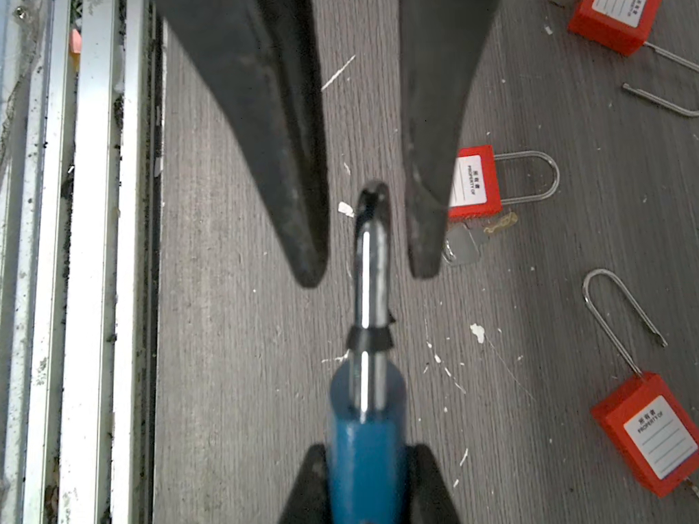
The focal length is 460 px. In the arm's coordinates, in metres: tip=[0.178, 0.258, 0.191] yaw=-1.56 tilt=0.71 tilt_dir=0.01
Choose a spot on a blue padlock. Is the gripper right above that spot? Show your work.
Blue padlock: pixel (365, 471)
Where the gripper would land: (362, 373)
Offset right in the picture ≈ 0.001 m
Offset up in the picture ≈ 0.006 m (measured in the arm's xy plane; from this camera angle, the point appears below the landing spot)
Picture right, in the arm's axes = (cos(yaw), sin(yaw)) = (cos(-1.56), sin(-1.56)) = (0.011, -1.000)
Picture up, in the arm's axes = (-sin(yaw), cos(yaw)) = (1.000, 0.011)
Move = offset right × picture right + offset up × picture up = 0.001 × (0.011, -1.000) + 0.006 × (1.000, 0.011) = (0.006, -0.001) m
Goal = tip + move = (0.178, 0.258) + (0.006, -0.001) = (0.184, 0.257) m
Distance to move = √(0.006² + (-0.001)²) = 0.006 m
Lined up (within 0.02 m)? 0.006 < 0.02, so yes
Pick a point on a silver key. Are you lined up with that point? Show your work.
Silver key: pixel (463, 243)
Where the gripper would land: (362, 373)
Offset right in the picture ≈ 0.062 m
Offset up in the picture ≈ 0.070 m
Picture right, in the arm's axes = (cos(yaw), sin(yaw)) = (cos(-1.56), sin(-1.56)) = (0.011, -1.000)
Picture up, in the arm's axes = (-sin(yaw), cos(yaw)) = (1.000, 0.011)
Move = offset right × picture right + offset up × picture up = 0.062 × (0.011, -1.000) + 0.070 × (1.000, 0.011) = (0.071, -0.061) m
Goal = tip + move = (0.178, 0.258) + (0.071, -0.061) = (0.249, 0.197) m
Distance to move = √(0.071² + (-0.061)²) = 0.094 m
Lined up (within 0.02 m)? 0.094 ≥ 0.02, so no
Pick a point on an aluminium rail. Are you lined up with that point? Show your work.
Aluminium rail: pixel (80, 287)
Where the gripper would land: (362, 373)
Offset right in the picture ≈ -0.170 m
Offset up in the picture ≈ 0.048 m
Picture right, in the arm's axes = (cos(yaw), sin(yaw)) = (cos(-1.56), sin(-1.56)) = (0.011, -1.000)
Picture up, in the arm's axes = (-sin(yaw), cos(yaw)) = (1.000, 0.011)
Move = offset right × picture right + offset up × picture up = -0.170 × (0.011, -1.000) + 0.048 × (1.000, 0.011) = (0.046, 0.171) m
Goal = tip + move = (0.178, 0.258) + (0.046, 0.171) = (0.224, 0.429) m
Distance to move = √(0.046² + 0.171²) = 0.177 m
Lined up (within 0.02 m)? 0.177 ≥ 0.02, so no
